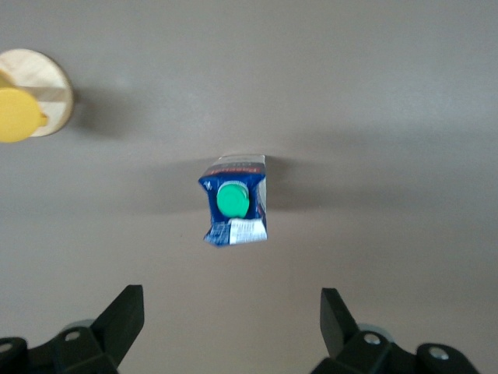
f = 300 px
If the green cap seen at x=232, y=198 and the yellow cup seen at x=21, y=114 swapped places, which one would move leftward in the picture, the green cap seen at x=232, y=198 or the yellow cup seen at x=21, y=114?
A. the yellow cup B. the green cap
B
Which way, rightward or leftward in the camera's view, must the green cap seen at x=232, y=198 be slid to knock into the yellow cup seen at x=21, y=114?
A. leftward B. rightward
A
